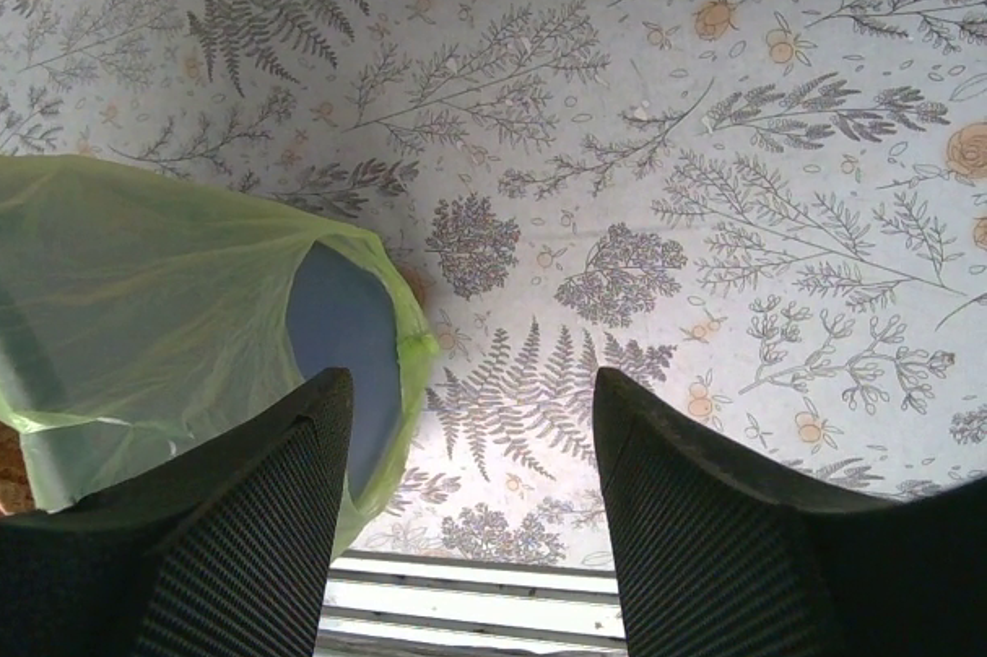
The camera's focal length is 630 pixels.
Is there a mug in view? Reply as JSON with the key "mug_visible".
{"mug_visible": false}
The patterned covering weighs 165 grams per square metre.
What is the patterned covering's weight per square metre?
The patterned covering weighs 165 grams per square metre.
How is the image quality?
Slightly grainy, with uneven lighting.
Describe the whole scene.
A thin, translucent green plastic bag lies on the left, its opening showing a dark bluish-grey area. The surface around it is pale and printed with ferns, sprigs and small orange flowers or fruits. Two dark, ridged gripper fingers reach in from the bottom, with white horizontal strips between them.
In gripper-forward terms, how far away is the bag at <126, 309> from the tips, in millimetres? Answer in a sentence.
Counting only the direction the gripper points, the bag at <126, 309> is ahead of the jaw tips by 28 mm.
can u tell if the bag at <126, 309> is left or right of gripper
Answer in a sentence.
From the hand's current position, the bag at <126, 309> is to the left.
